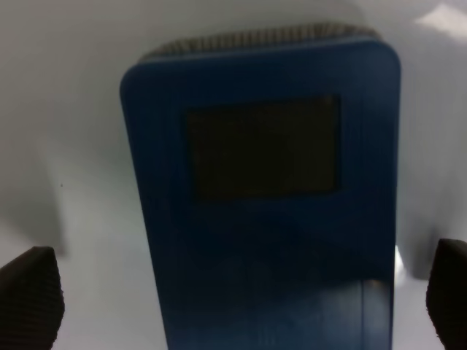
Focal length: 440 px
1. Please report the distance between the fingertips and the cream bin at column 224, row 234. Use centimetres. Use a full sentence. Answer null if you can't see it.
null
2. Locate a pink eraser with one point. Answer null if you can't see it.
null
